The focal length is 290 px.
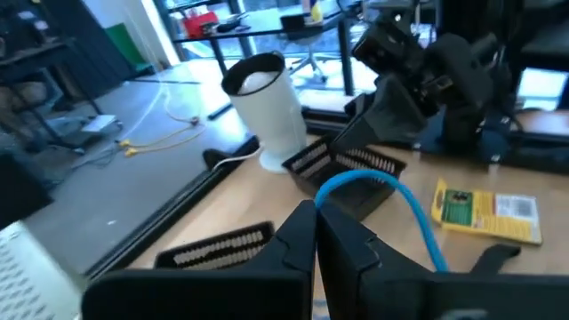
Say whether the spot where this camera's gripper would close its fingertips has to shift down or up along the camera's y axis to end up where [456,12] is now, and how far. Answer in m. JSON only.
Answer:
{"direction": "up", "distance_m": 0.166}

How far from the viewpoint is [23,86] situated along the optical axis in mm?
2832

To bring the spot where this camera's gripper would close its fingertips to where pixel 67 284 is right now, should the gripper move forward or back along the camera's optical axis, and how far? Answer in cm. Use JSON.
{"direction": "forward", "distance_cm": 11.6}

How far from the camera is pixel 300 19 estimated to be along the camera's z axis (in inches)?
67.90

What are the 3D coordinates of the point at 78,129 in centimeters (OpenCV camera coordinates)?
(-232.8, -37.3, 318.2)

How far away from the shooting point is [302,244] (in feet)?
0.227

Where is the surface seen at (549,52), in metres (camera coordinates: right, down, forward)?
(0.506, -0.213, 0.549)

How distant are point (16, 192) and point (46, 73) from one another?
4.988ft

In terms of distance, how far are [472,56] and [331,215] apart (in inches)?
8.18

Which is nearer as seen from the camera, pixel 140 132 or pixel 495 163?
pixel 495 163

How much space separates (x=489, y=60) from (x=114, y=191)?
2456mm

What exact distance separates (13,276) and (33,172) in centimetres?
267.6

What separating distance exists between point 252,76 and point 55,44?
3.053 meters

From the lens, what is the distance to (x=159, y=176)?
86.98 inches

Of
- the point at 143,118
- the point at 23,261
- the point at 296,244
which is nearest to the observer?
the point at 296,244

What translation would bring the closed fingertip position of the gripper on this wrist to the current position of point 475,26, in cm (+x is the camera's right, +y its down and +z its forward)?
(17.5, -15.4, 17.1)

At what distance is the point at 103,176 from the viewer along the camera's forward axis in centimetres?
242.5

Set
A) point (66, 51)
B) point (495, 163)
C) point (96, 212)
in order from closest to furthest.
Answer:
point (495, 163), point (96, 212), point (66, 51)

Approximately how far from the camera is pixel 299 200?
464 mm

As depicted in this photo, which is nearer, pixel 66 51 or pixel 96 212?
pixel 96 212

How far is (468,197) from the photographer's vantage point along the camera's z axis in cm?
37.9

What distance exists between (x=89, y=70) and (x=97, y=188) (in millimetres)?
2249

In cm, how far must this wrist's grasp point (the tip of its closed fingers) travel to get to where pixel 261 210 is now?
36.5

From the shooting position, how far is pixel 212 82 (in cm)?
374.4

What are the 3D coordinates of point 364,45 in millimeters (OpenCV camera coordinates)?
(75, -113, 277)

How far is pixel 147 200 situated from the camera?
1.998 m

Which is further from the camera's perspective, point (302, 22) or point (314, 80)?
point (314, 80)
